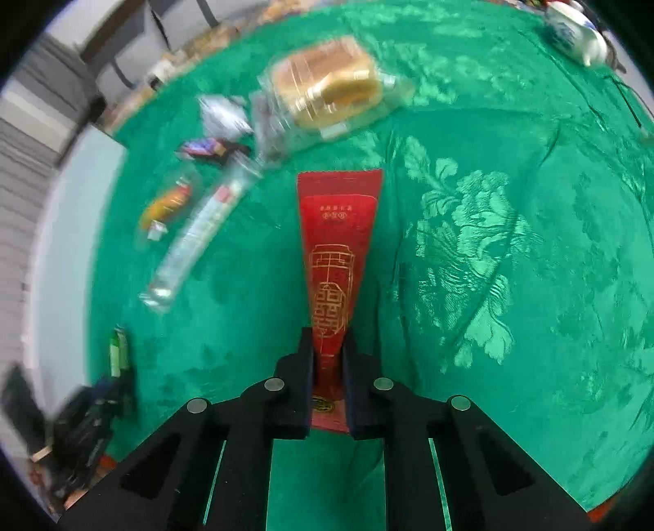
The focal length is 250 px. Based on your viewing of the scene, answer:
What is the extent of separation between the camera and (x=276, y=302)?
0.137m

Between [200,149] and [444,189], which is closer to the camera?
[444,189]

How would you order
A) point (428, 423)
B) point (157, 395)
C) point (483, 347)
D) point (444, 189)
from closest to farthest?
point (428, 423)
point (483, 347)
point (444, 189)
point (157, 395)

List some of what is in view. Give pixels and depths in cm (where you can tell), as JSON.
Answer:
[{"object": "dark bar", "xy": [208, 147], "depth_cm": 16.9}, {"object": "green snack", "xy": [119, 351], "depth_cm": 17.0}, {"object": "white teapot", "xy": [576, 36]}, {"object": "long white stick pack", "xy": [200, 233], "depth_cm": 16.8}]

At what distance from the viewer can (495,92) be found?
118mm

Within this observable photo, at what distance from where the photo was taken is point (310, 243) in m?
0.099

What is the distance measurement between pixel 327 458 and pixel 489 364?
9.6cm

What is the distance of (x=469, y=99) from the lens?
12.4 cm

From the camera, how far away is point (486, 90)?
0.120m

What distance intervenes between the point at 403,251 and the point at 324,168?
7.1 centimetres

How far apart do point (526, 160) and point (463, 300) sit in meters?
0.098

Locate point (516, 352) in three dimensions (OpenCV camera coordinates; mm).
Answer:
(92, 40, 91)

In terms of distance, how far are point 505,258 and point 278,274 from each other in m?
0.122

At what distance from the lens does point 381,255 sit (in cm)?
12.4

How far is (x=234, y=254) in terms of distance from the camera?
6.08 inches

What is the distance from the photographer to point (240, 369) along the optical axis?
0.136 m

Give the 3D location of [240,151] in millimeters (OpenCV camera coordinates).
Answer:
(-61, -87, 163)

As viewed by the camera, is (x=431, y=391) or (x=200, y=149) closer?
(x=431, y=391)
